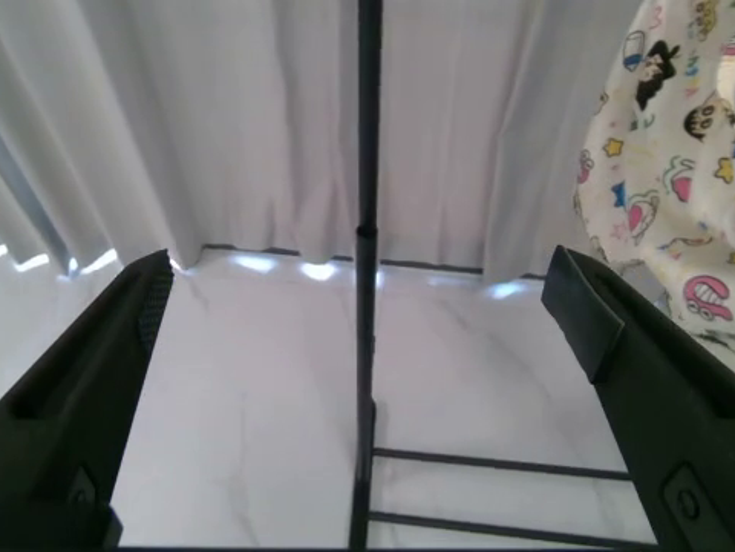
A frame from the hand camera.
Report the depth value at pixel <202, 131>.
Close to 1322 millimetres.
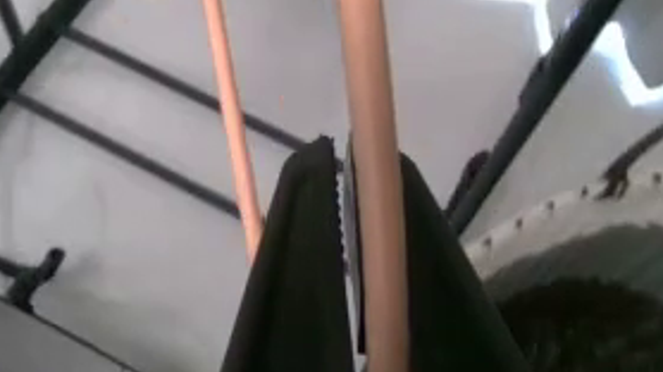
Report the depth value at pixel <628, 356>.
Close to 1111 millimetres.
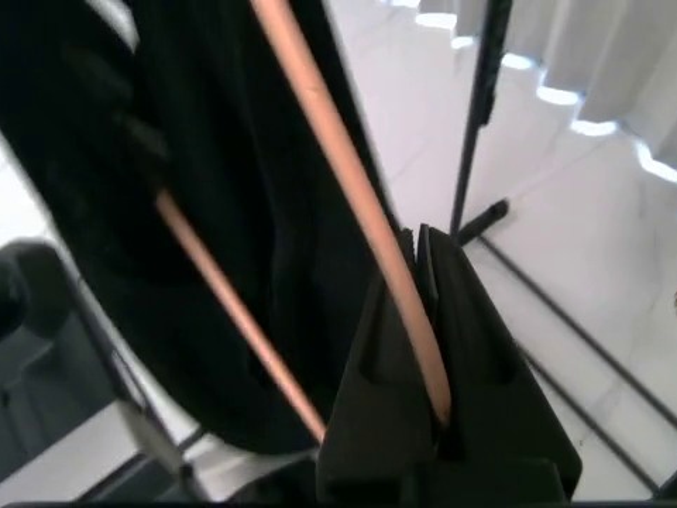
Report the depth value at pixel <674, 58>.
Close to 1117 millimetres.
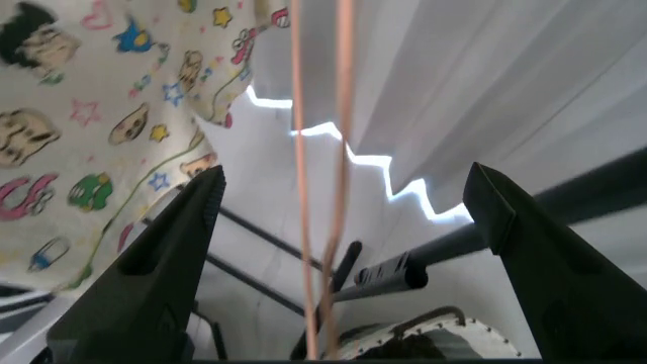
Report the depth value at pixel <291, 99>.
Close to 1272 millimetres.
